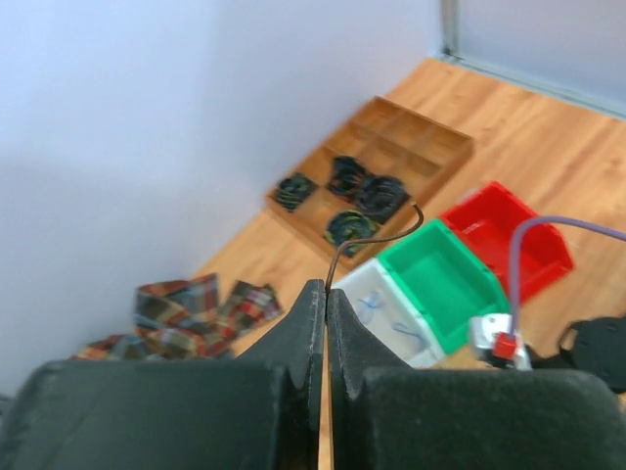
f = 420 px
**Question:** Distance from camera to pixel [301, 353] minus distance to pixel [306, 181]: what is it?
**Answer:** Approx. -76.8 cm.

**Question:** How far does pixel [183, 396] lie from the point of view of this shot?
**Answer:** Approx. 3.3 cm.

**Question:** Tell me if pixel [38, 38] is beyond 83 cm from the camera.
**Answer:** No.

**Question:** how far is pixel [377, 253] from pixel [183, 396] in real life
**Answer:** Approx. 73.7 cm.

